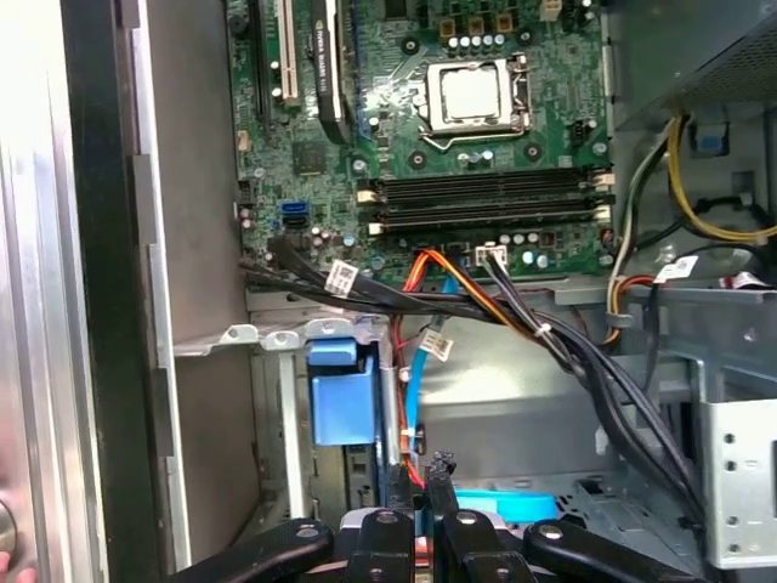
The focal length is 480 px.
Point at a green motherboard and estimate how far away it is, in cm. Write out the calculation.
Pixel: (406, 126)
Endpoints: (236, 142), (608, 142)
Size in the image = 608 - 236 = 372 px
Actual size: about 24.6 cm
Distance = focal length * actual size / size in the image = 480 * 24.6 / 372 = 31.7 cm
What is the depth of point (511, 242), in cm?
31.4
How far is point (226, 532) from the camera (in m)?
0.259
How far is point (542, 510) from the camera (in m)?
0.296
